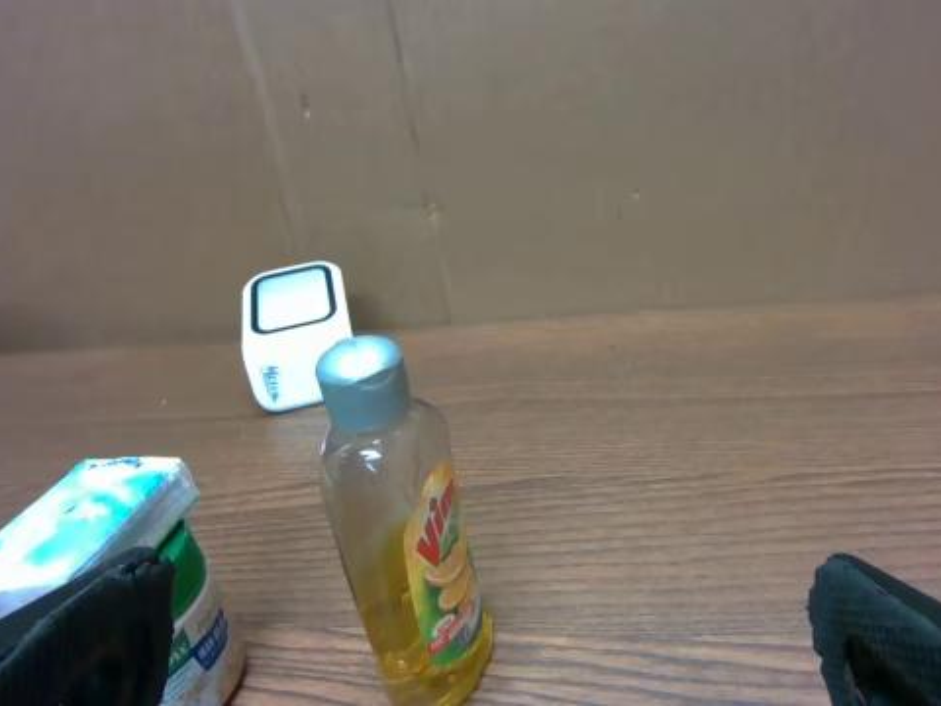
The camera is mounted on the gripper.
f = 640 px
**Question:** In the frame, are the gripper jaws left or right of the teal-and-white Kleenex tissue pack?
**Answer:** right

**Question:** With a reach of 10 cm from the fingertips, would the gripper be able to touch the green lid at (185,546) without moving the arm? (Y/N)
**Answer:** N

